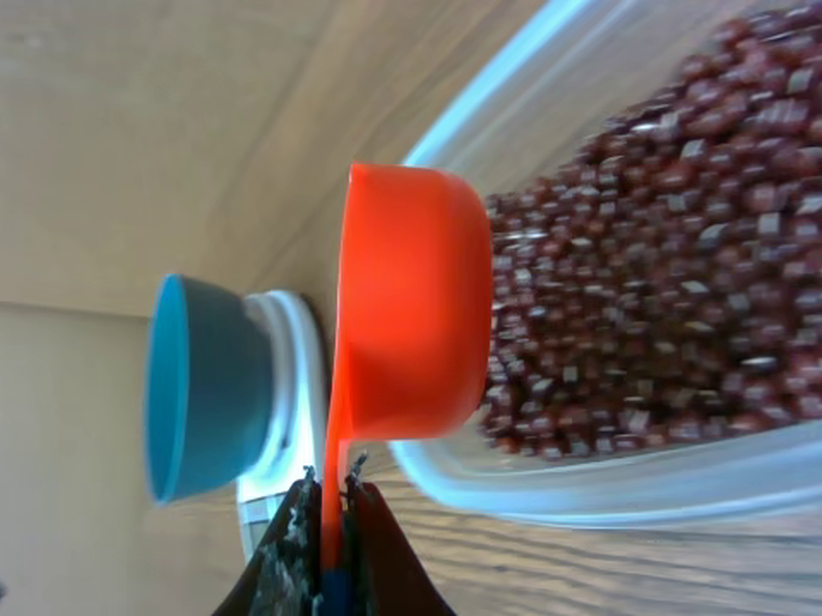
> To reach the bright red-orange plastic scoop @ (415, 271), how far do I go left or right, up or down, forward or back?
Right by 12 millimeters, up by 35 millimeters and forward by 22 millimeters.
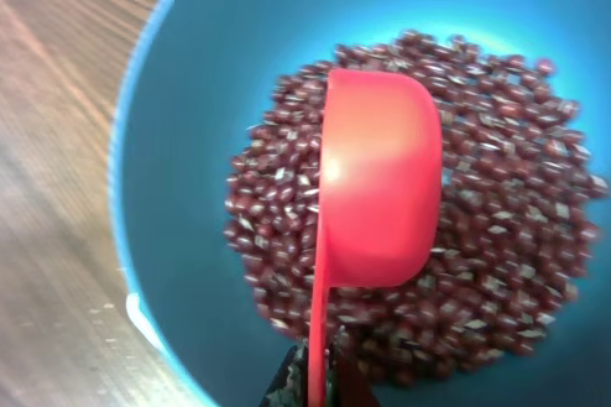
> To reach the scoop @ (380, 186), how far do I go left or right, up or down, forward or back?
Right by 12 millimeters, up by 40 millimeters and forward by 15 millimeters.
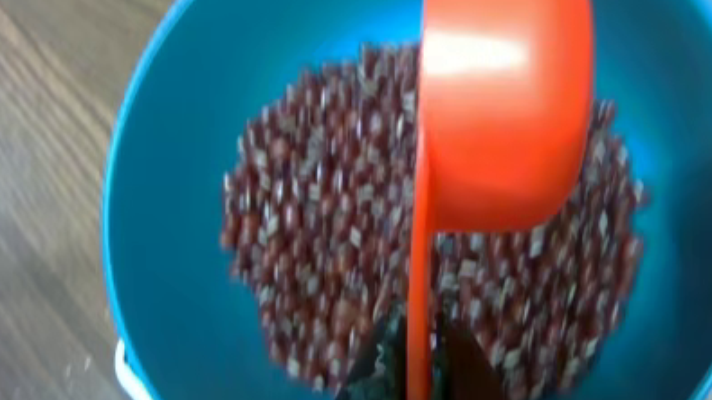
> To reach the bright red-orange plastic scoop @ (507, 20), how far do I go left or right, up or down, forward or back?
Right by 11 millimeters, up by 48 millimeters and forward by 22 millimeters.
